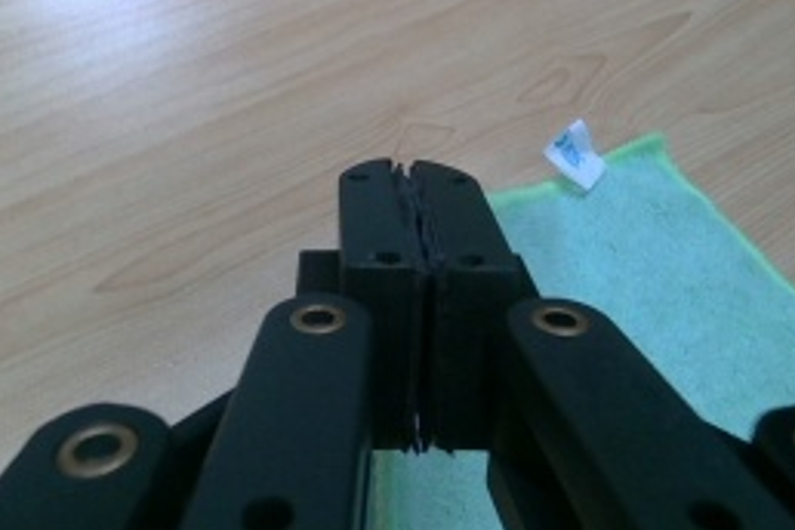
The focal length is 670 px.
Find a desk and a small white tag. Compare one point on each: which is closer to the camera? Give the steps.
Desk: at (10, 137), depth ≈ 25.4 cm
Small white tag: at (574, 152), depth ≈ 28.7 cm
Comparison: 25.4 < 28.7
Closer: desk
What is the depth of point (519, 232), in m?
0.260
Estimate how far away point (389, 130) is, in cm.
28.0
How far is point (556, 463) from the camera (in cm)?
6.5
